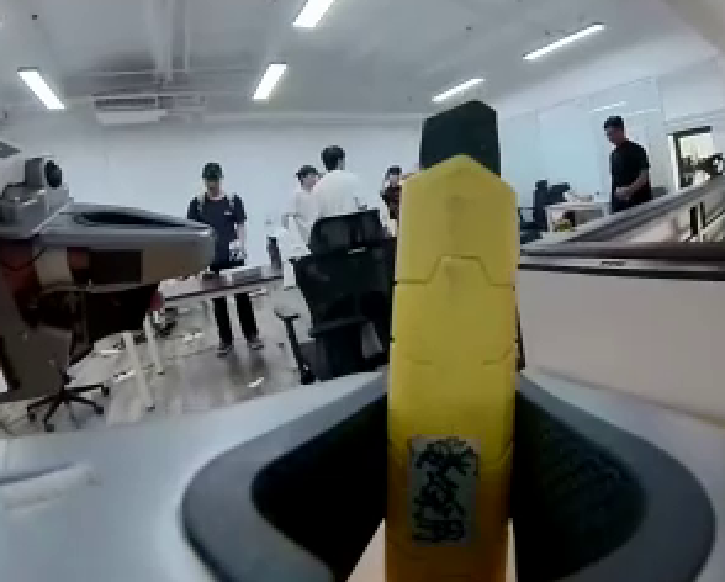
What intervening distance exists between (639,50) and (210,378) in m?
6.397

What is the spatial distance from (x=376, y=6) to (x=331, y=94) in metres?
2.216

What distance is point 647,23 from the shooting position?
126.23 inches

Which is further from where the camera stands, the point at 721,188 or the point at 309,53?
the point at 309,53

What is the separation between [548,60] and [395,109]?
285.4cm

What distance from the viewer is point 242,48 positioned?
451.6 cm

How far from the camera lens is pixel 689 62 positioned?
2.988 meters

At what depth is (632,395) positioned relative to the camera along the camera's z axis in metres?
0.584

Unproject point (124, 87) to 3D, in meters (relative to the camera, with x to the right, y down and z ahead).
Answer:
(-3.622, -2.690, 4.703)

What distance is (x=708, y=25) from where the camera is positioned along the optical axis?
4.987ft

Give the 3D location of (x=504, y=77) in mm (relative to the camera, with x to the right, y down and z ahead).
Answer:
(2333, -3634, 5353)

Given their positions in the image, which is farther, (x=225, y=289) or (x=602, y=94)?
(x=602, y=94)

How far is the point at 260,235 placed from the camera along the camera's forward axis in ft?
20.216

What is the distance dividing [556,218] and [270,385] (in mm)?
4228

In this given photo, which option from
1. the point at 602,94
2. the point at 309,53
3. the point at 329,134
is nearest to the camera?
the point at 602,94

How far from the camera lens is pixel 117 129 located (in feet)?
17.006

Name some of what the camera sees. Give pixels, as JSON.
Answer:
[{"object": "knife", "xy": [447, 393]}]

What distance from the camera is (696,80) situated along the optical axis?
3080 mm
